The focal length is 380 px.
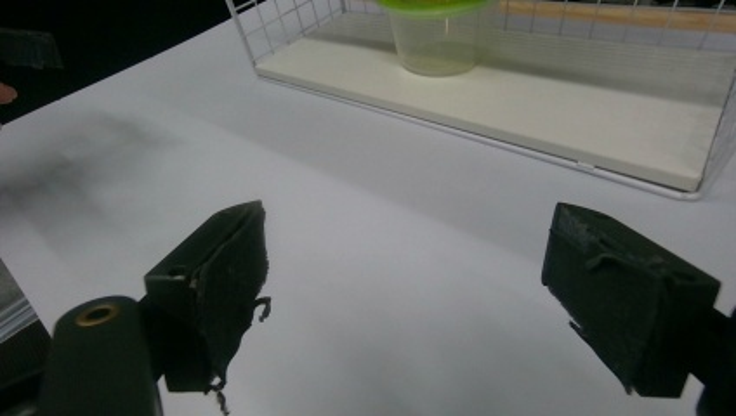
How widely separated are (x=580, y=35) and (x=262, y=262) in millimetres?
388

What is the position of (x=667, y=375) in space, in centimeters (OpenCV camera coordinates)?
(5.4, 3.0, 6.7)

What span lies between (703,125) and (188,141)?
392mm

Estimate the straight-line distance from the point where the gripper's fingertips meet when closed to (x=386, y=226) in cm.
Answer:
12.5

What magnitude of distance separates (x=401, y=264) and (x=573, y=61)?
0.235 metres

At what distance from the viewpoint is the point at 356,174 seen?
0.910 ft

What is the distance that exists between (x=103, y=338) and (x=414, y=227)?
189 mm

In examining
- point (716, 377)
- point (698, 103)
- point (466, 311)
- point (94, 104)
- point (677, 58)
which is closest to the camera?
point (716, 377)

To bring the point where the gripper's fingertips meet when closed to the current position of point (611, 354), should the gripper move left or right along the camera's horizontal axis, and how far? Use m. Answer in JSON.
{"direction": "right", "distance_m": 0.040}

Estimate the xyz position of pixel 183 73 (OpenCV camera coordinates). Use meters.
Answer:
(-0.224, -0.166, 0.458)

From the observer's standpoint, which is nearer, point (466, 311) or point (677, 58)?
point (466, 311)

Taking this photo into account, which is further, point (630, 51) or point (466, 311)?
point (630, 51)

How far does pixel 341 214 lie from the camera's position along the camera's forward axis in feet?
0.825

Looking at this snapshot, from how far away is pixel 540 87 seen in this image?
0.953 ft

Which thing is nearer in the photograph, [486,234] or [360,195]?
[486,234]

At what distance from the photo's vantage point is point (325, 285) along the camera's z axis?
0.702 feet

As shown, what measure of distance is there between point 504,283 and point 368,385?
86mm

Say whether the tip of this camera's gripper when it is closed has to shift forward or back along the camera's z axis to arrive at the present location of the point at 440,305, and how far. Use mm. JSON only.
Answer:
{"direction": "forward", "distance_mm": 81}

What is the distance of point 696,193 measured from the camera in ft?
0.693

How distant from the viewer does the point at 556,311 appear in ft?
0.596

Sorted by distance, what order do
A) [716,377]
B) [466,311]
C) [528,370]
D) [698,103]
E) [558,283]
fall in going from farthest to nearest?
[698,103] → [466,311] → [528,370] → [558,283] → [716,377]

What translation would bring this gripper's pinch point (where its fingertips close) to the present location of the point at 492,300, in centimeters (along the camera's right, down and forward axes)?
(5.5, 3.8, 7.9)

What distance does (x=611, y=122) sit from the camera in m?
0.249

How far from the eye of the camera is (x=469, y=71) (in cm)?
32.4

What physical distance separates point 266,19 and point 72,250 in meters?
0.423

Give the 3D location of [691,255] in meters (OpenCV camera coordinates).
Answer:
(0.165, 0.024, 0.190)

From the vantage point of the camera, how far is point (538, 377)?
163 mm
